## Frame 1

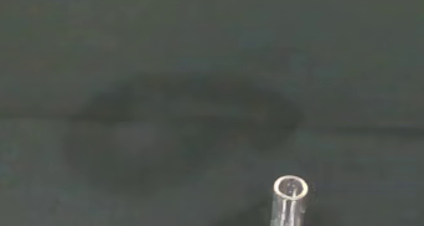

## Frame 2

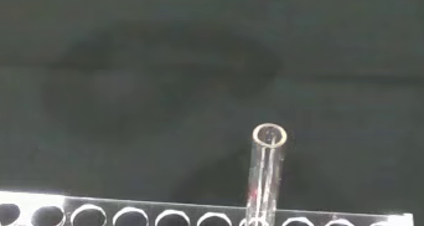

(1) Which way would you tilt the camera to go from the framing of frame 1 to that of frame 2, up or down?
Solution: down
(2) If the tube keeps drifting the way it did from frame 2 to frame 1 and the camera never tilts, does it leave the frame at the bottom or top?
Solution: bottom
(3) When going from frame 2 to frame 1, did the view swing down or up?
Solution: up
